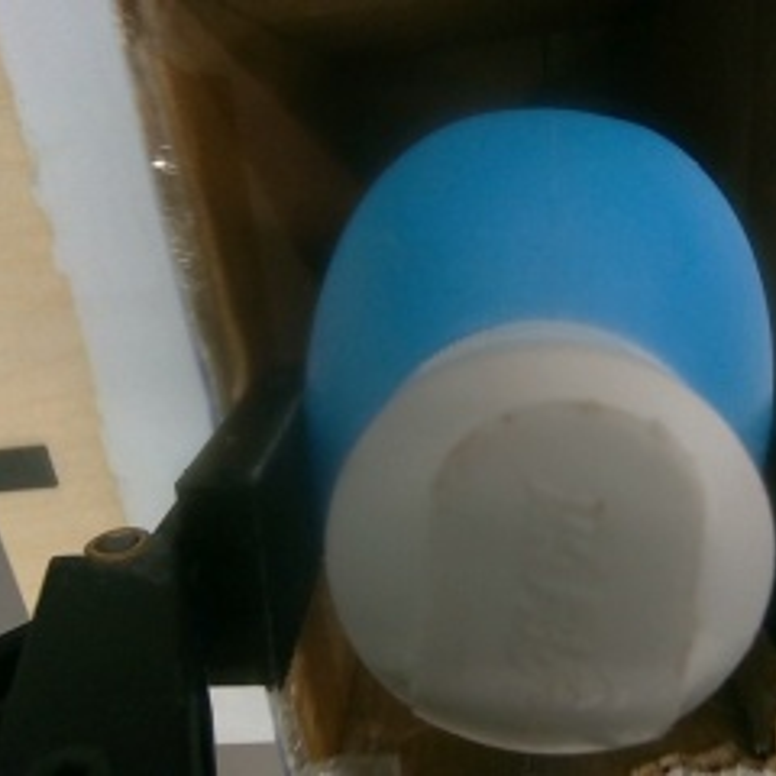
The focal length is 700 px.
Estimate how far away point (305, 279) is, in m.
0.151
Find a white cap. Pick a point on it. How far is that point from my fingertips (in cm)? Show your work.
Where the fingertips would meet: at (506, 435), depth ≈ 11.4 cm
White cap: at (554, 535), depth ≈ 6.5 cm
Ahead = object depth - fingertip depth = 6.5 - 11.4 = -4.9 cm
Right of the fingertips ≈ 0.0 cm
Down from the fingertips ≈ 0.6 cm
Straight-line distance = √(ahead² + right² + down²) = √((-4.9)² + 0.0² + 0.6²) = 4.9 cm
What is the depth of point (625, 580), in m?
0.065
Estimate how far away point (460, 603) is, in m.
0.067
